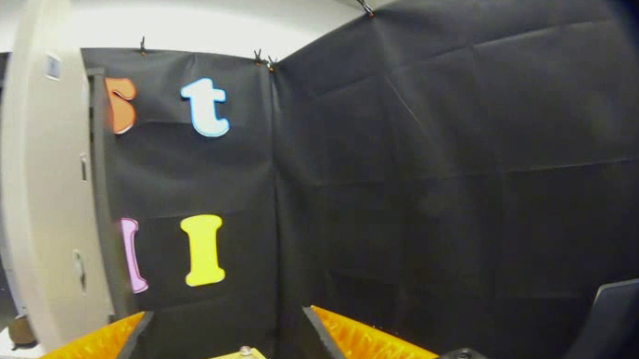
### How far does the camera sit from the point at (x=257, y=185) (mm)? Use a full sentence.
From the viewpoint of this photo, the point at (x=257, y=185) is 1221 millimetres away.

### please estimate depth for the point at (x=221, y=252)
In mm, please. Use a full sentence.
The estimated depth of the point at (x=221, y=252) from the camera is 1087 millimetres.

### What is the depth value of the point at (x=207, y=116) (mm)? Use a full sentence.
The estimated depth of the point at (x=207, y=116) from the camera is 1103 millimetres.

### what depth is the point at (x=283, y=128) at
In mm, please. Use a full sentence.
In camera coordinates, the point at (x=283, y=128) has a depth of 1275 millimetres.

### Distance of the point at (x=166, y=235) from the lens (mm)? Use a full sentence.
The point at (x=166, y=235) sits 950 millimetres from the camera.

